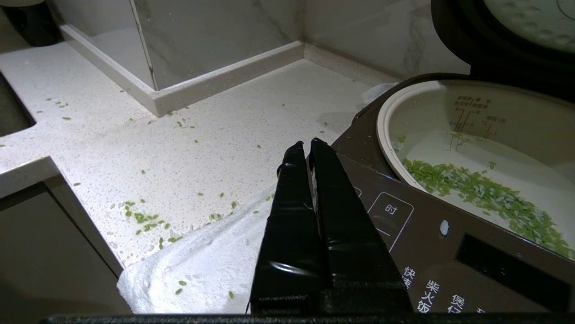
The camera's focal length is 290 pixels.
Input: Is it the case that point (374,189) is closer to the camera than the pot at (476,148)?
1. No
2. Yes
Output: 2
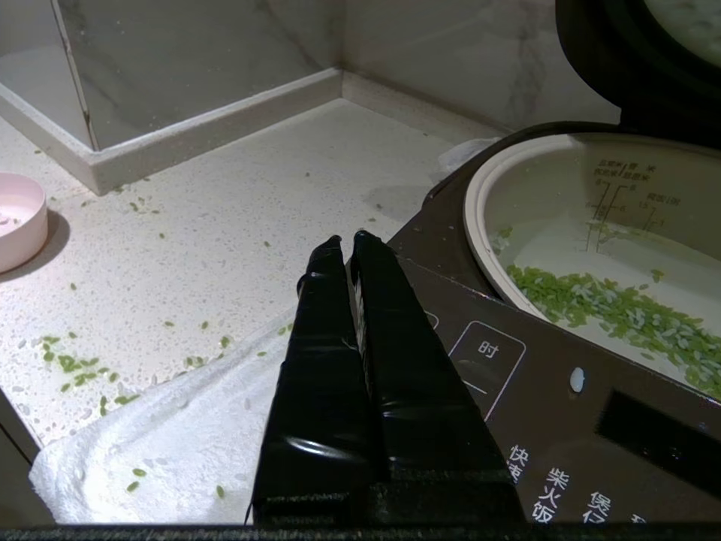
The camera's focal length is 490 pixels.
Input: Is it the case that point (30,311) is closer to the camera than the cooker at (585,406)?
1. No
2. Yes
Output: 1
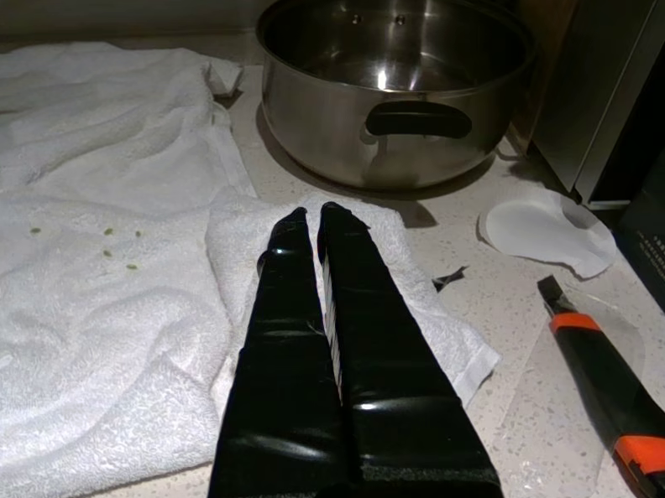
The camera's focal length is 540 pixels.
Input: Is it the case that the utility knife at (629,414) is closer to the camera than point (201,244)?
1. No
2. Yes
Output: 2
